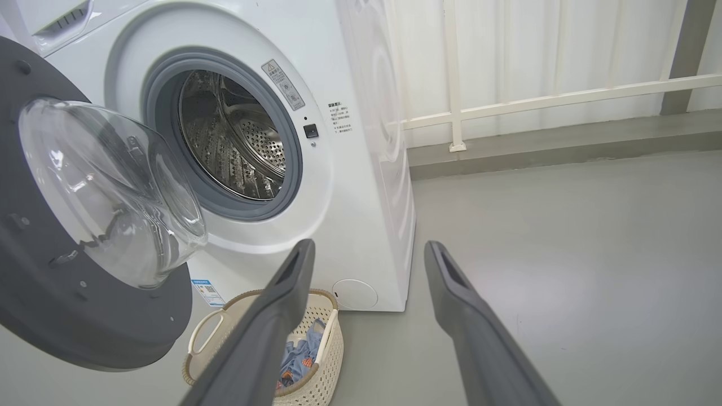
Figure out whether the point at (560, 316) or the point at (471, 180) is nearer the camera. The point at (560, 316)
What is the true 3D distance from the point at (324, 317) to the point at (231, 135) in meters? 0.501 m
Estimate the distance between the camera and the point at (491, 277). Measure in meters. 0.683 m
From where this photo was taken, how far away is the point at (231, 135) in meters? 0.706 m
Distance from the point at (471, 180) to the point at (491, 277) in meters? 0.537 m
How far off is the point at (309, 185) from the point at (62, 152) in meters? 0.333 m
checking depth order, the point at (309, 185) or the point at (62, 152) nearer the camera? The point at (62, 152)
